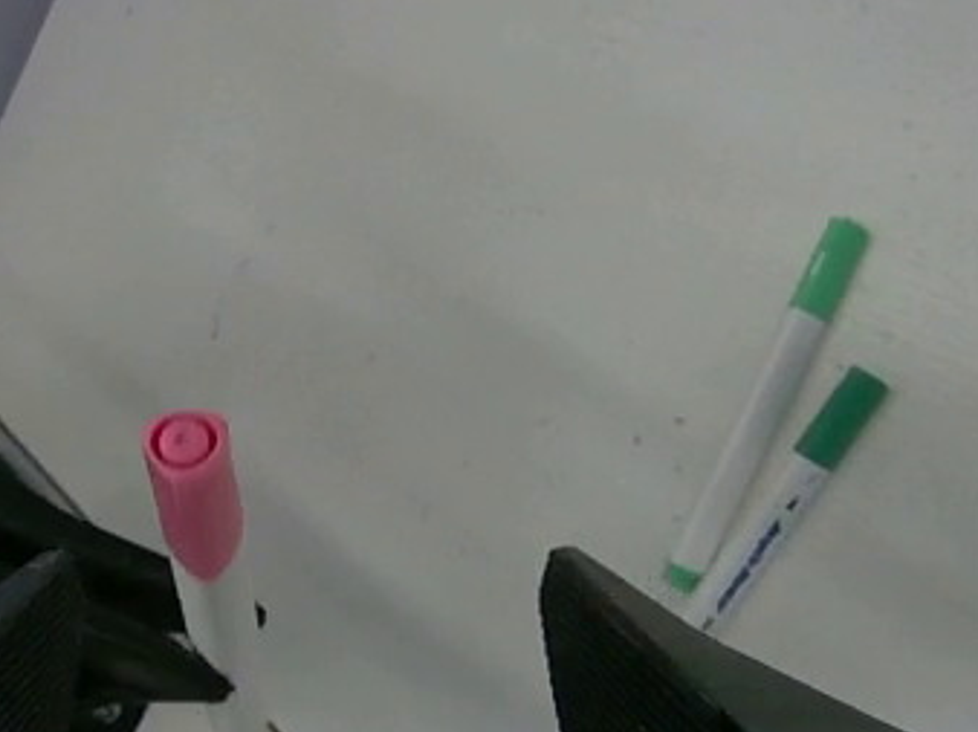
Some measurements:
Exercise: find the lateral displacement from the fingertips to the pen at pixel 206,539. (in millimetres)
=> left: 16
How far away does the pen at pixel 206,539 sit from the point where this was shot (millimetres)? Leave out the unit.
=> 170
